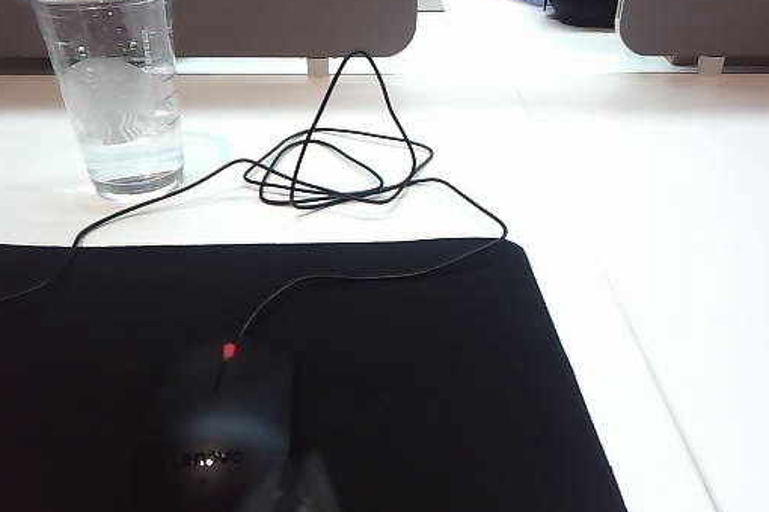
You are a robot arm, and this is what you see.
Estimate the left/right move needed to align the gripper with the cup located at (101, 6). (in millimeters) Answer in JSON. Positive means right.
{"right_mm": -153}
Please tell me the depth of the cup located at (101, 6) as seen from the camera. (in millimeters) Answer in JSON.
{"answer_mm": 407}
